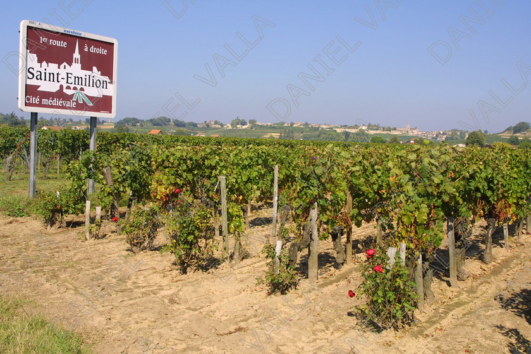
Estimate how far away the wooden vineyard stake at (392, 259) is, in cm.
491.8
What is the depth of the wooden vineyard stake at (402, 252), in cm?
505.5
